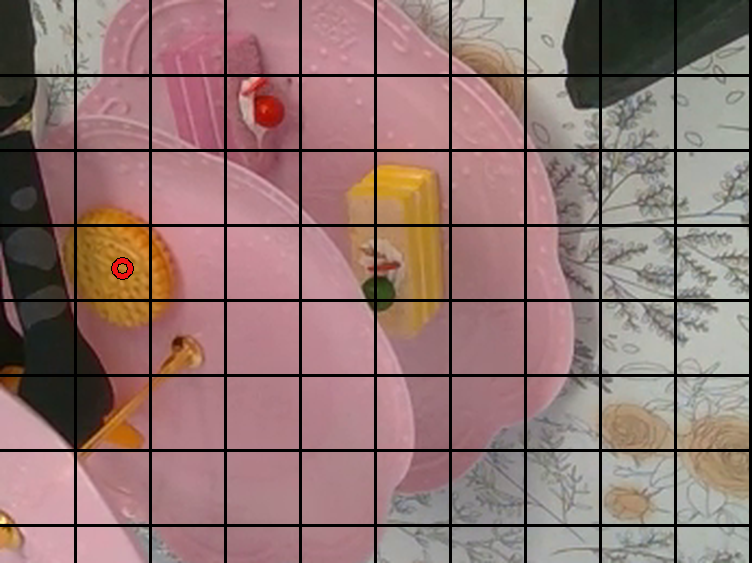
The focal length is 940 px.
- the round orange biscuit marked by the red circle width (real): 4.7 cm
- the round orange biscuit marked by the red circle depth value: 35.1 cm
